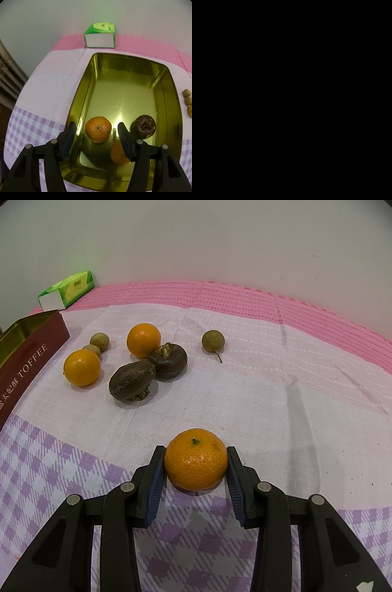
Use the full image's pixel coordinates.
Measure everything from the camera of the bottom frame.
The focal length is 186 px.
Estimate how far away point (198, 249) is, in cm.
28.5
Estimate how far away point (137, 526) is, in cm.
6.4
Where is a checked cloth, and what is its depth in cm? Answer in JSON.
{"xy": [316, 411], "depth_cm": 14.8}
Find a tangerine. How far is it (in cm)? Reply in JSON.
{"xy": [196, 459], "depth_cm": 9.6}
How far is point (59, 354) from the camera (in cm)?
20.3
